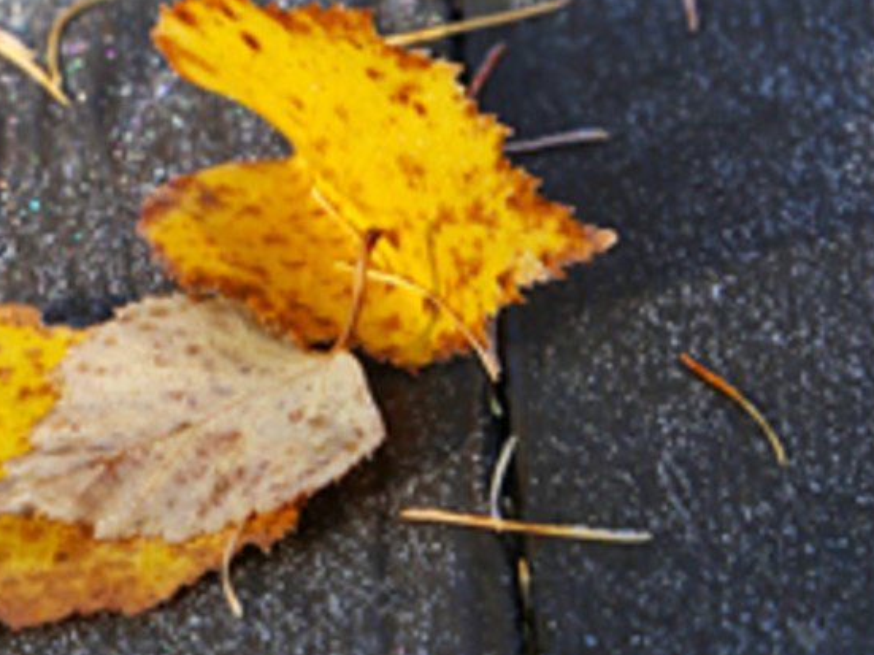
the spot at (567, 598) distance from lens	30.2cm.
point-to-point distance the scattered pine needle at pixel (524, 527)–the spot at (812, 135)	5.4cm.
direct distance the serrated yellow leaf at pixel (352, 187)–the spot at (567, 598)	4.4cm.
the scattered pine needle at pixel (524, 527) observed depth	30.6cm.
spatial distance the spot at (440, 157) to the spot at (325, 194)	1.2cm.
